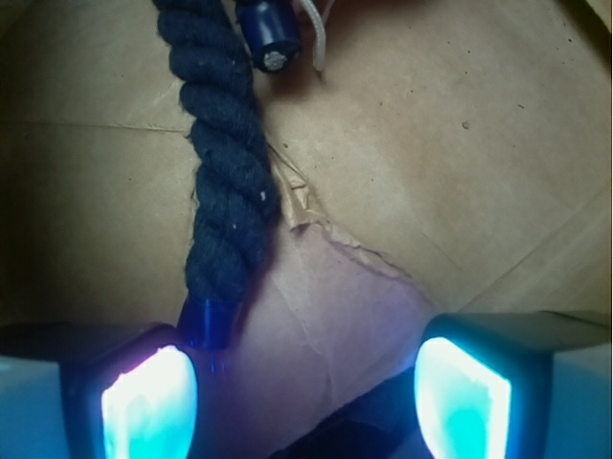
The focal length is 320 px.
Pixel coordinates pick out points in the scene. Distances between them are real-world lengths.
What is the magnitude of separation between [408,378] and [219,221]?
0.213 ft

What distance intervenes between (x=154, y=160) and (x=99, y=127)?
0.02 meters

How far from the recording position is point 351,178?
0.08m

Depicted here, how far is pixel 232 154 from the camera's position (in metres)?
0.08

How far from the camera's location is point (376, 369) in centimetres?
8.4

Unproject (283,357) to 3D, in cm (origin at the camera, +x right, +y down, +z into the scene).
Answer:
(-0.2, 3.4, 8.7)

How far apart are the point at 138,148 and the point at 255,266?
0.161ft

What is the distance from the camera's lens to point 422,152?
8.3 cm

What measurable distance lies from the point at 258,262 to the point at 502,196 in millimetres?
66

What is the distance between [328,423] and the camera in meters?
0.09

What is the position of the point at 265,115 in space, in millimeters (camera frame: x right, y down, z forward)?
(-7, -33, 88)

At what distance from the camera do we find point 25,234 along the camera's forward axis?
9.5 cm

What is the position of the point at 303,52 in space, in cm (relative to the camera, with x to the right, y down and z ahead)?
(0.3, -5.1, 8.7)

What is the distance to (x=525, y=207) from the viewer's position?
0.260 feet

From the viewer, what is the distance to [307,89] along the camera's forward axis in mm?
86

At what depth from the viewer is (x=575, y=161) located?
78mm

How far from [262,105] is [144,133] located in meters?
0.04

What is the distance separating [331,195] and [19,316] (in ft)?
0.35
